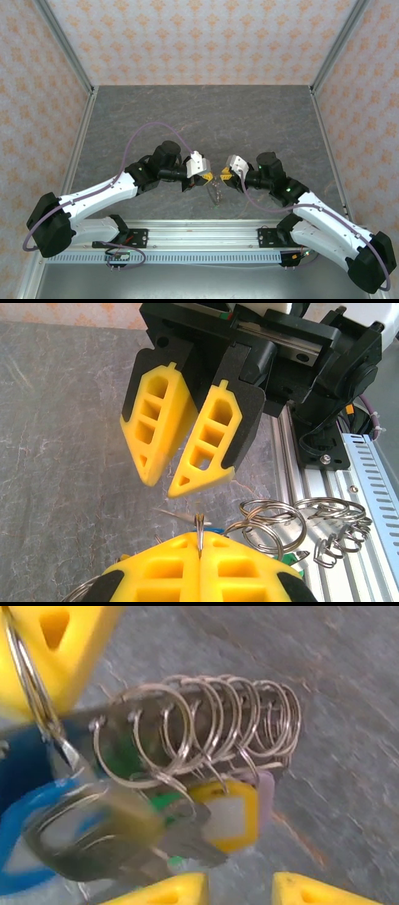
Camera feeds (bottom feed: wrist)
Prompt: Up or down from the gripper's aim in the wrist cam: how far to the blue tag at (3, 848)? A rough figure will do.
Response: 0.01 metres up.

Prompt: Tell me the sideways offset of the keys at (94, 836) relative to the end effector. A rough figure will do.
Response: 0.03 metres left.

Prompt: State the lateral offset of the blue tag at (3, 848) with respect to the gripper tips. A rough figure will do.
Response: 0.05 metres left.

Prompt: In the approach direction, what's the distance between the fingertips and the keys at (94, 836)? A rough figure will do.
Response: 0.01 metres.

